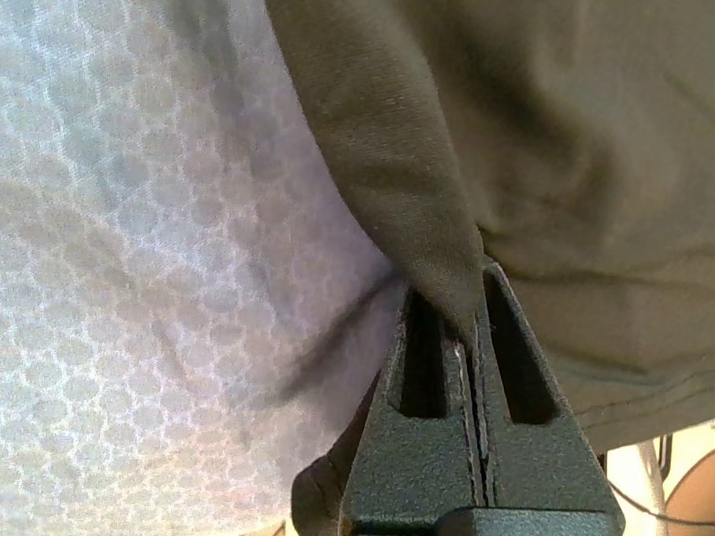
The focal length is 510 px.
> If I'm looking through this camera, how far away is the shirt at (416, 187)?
About 10.7 cm.
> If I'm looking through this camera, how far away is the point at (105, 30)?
About 9.6 cm.
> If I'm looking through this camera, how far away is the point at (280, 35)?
About 10.4 cm.
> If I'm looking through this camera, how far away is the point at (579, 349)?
About 15.2 cm.
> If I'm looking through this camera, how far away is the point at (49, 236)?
About 10.7 cm.
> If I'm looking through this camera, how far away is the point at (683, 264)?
About 14.7 cm.
